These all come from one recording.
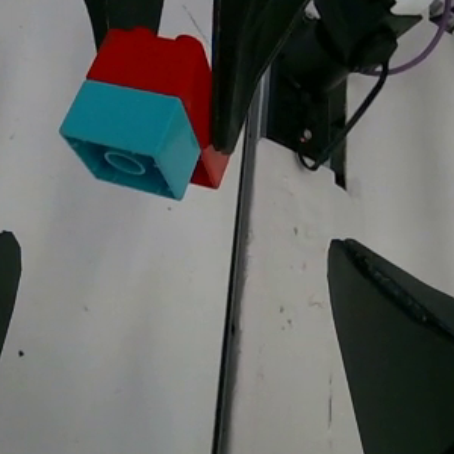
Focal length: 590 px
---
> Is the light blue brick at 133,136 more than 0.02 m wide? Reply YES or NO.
YES
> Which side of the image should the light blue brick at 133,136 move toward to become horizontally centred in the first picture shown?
Right
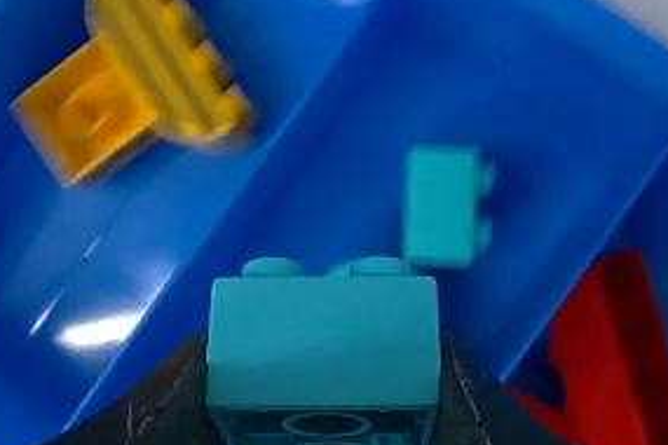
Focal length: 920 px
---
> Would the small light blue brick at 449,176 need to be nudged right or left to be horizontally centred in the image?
Left
